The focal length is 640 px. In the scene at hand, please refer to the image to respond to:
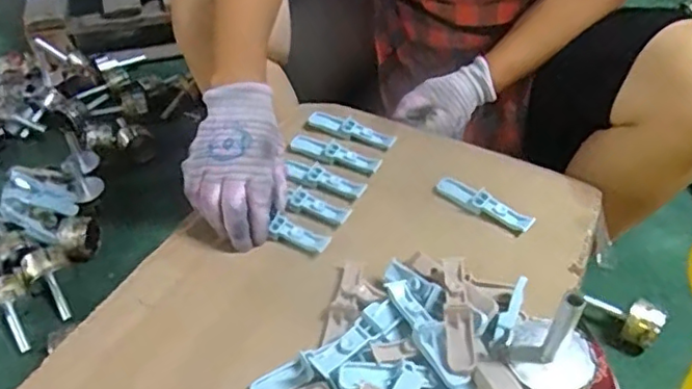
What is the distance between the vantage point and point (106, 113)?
1204 mm

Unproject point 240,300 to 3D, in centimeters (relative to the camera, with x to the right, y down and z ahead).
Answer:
(-8.8, 8.8, 53.3)

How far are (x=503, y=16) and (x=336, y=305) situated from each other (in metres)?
0.45

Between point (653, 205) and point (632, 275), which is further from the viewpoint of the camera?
point (632, 275)

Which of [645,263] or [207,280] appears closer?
[207,280]

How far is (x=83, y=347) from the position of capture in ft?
1.62

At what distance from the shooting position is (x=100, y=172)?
1.11 m

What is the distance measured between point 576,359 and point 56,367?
379mm

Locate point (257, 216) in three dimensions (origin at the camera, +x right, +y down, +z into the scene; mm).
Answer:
(-78, 20, 560)

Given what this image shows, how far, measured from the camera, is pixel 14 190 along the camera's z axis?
947 millimetres

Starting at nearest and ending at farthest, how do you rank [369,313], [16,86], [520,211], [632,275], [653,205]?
1. [369,313]
2. [520,211]
3. [653,205]
4. [632,275]
5. [16,86]

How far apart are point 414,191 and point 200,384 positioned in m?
0.28

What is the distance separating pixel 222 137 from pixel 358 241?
15.4 cm

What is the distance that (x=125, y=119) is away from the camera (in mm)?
1197

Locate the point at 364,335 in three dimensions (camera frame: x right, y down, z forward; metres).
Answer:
(0.013, 0.104, 0.471)

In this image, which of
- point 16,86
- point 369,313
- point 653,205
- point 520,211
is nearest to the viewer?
point 369,313

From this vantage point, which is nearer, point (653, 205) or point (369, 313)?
point (369, 313)

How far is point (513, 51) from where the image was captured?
77.2 cm

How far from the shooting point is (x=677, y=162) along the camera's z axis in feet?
2.16

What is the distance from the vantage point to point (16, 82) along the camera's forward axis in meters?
1.23

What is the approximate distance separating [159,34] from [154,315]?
3.252ft

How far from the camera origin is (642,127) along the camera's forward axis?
2.166 ft

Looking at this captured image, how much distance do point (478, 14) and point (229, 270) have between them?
44.6cm
